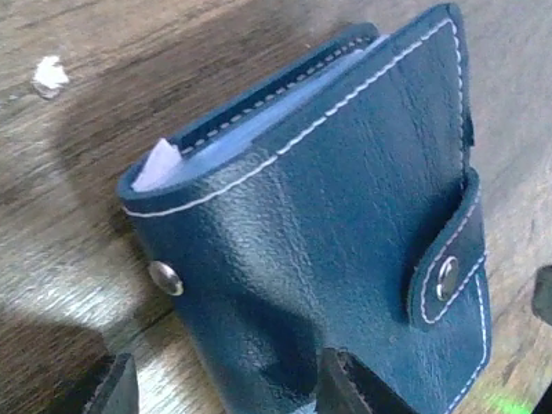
<question>How far forward is the card holder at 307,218, measured from the fingertips along where the gripper points (centimetres)?</question>
<answer>Still 0.5 cm.</answer>
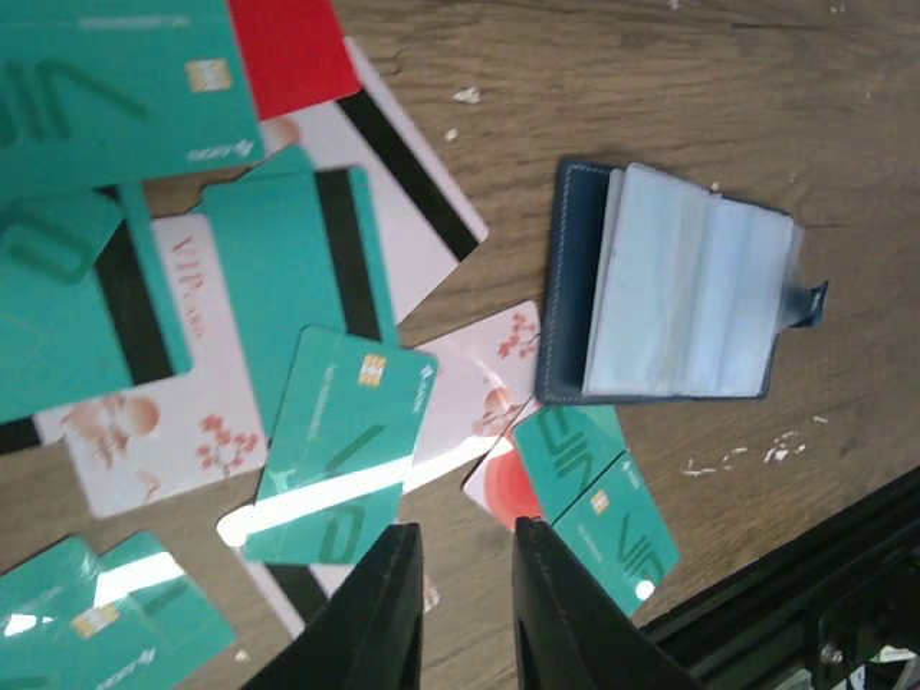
<question>How far forward is the sleeved teal plastic card at 91,327, measured from the fingertips along where the gripper points (centimetres)?</question>
<answer>Still 8.0 cm.</answer>
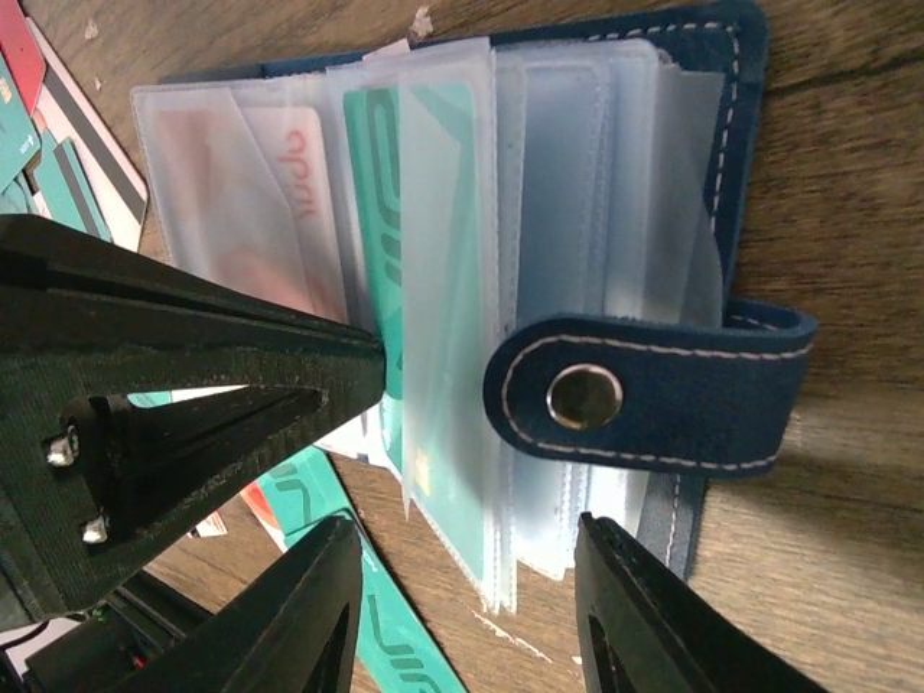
<question>How far forward is the teal credit card at 402,657, measured from the fingertips along where the gripper points (centimetres)?</question>
<answer>Still 5.8 cm.</answer>
